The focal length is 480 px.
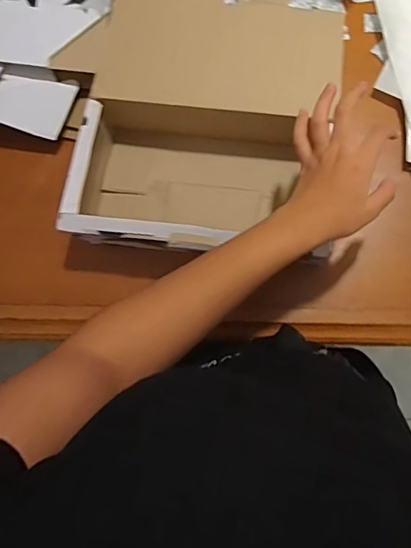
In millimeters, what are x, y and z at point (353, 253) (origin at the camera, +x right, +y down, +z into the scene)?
(182, -30, 582)

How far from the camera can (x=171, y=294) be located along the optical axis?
406 mm

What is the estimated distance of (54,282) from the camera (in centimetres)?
67.2

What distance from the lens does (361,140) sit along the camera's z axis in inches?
15.97

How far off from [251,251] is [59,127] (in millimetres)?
335

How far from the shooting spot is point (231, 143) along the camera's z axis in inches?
24.31

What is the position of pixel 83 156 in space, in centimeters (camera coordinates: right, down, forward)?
(-12.5, -13.1, 52.4)

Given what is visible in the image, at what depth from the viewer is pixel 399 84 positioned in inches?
22.01

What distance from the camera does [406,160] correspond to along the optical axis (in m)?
0.564

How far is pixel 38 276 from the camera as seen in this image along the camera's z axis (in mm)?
671

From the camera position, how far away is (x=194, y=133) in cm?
59.3

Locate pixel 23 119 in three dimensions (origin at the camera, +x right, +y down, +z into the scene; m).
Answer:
(-0.213, -0.192, 0.590)

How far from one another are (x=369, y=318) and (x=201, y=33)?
399 mm

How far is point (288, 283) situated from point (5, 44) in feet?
1.428

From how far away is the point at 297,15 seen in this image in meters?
0.536
